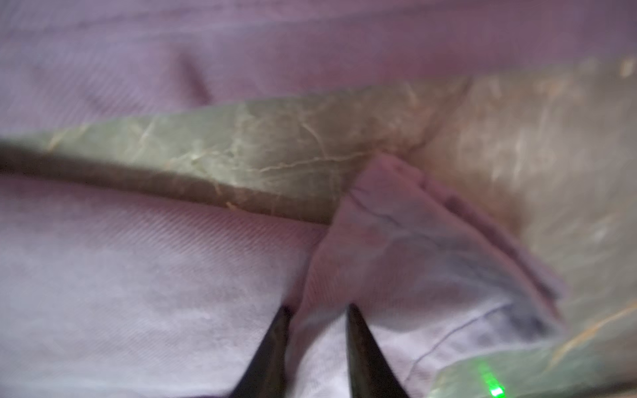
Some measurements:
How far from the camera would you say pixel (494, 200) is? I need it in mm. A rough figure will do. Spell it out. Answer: Eighty-four millimetres.
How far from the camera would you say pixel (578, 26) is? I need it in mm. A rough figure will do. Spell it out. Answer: Sixty-two millimetres.
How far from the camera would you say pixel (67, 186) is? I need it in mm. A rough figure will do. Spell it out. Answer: Sixty-eight millimetres.
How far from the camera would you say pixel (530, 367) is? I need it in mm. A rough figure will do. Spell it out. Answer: One hundred thirty-three millimetres.
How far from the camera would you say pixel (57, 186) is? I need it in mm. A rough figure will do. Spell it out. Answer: Sixty-seven millimetres.
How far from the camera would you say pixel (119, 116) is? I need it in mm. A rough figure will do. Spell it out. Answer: Sixty-three millimetres.
